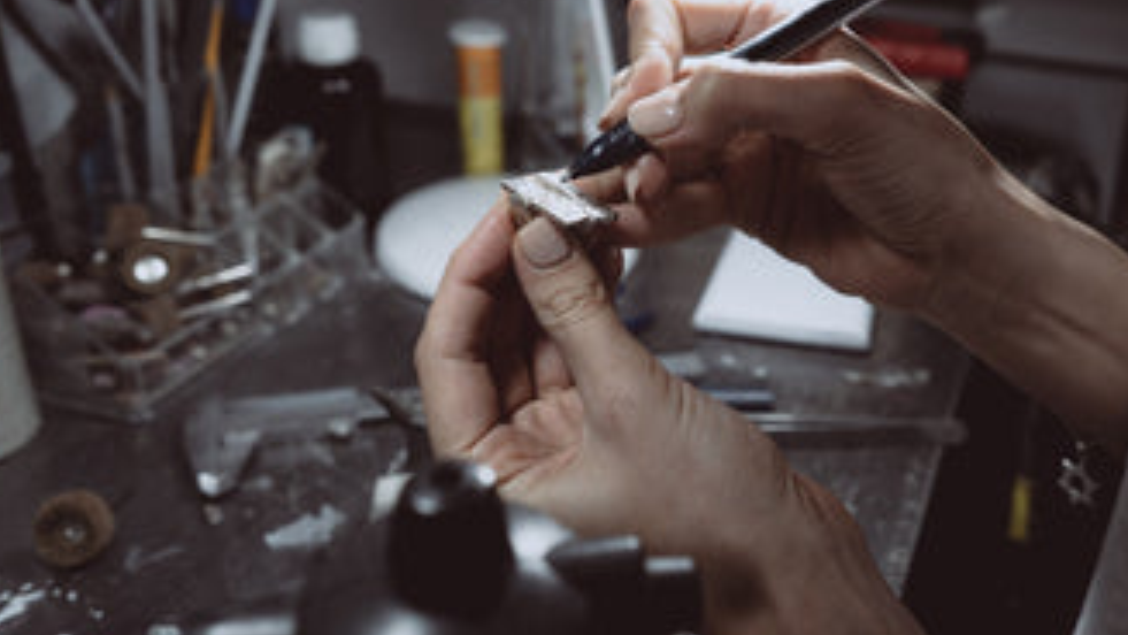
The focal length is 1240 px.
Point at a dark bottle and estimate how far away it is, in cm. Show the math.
Pixel: (339, 108)
Endpoints: (312, 15), (370, 219)
Apparent span = sqrt((370 - 312)^2 + (219 - 15)^2) = 212 px
Actual span ≈ 10.0 cm
Depth = focal length * actual span / apparent span = 1240 * 10.0 / 212 = 58.5 cm
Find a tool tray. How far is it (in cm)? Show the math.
Pixel: (174, 315)
Endpoints: (32, 367), (363, 226)
Apparent span = sqrt((363 - 32)^2 + (367 - 226)^2) = 360 px
Actual span ≈ 13.9 cm
Depth = focal length * actual span / apparent span = 1240 * 13.9 / 360 = 47.9 cm
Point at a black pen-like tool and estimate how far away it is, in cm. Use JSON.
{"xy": [777, 43], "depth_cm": 39.5}
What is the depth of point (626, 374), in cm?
34.0
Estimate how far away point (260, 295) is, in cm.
51.5
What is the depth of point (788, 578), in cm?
34.5
